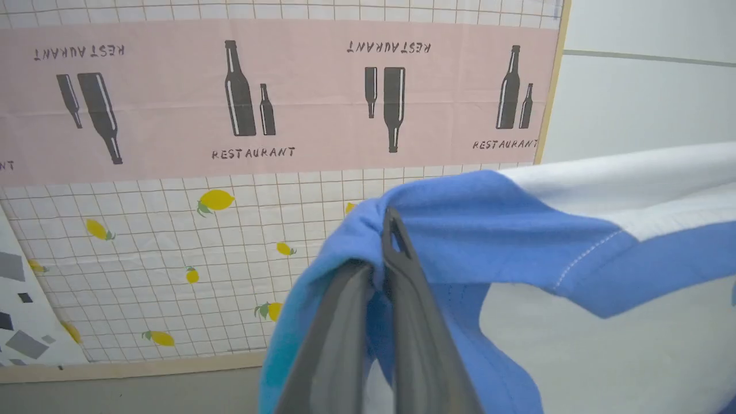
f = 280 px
I'm trying to tell which is farther from the camera, the spot at pixel (287, 246) or the spot at pixel (299, 112).
Answer:
Of the spot at pixel (287, 246) and the spot at pixel (299, 112), the one farther from the camera is the spot at pixel (287, 246).
Is the spot at pixel (190, 240) less than 1 metre from the camera?
Answer:
Yes.
The spot at pixel (118, 317) and the printed panel at pixel (172, 115): which of them is farther from the lens?
Answer:
As for the spot at pixel (118, 317) and the printed panel at pixel (172, 115), the farther away is the spot at pixel (118, 317).
How far away from the viewer does the spot at pixel (173, 313) sit?
Answer:
From the look of it, the spot at pixel (173, 313) is 0.741 metres from the camera.
